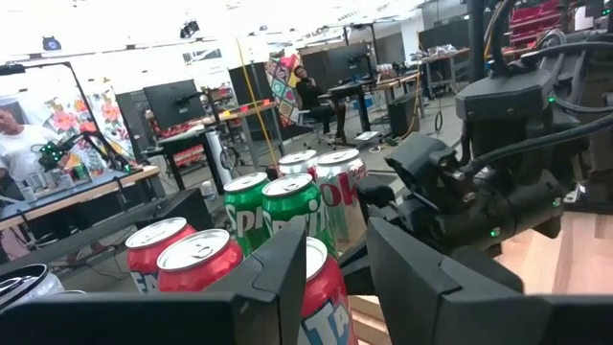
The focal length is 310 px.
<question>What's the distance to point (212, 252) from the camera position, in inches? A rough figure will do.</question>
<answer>9</answer>
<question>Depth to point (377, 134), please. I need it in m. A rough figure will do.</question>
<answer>4.46</answer>
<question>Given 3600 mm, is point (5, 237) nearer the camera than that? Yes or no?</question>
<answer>Yes</answer>
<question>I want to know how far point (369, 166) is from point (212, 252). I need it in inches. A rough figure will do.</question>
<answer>144</answer>
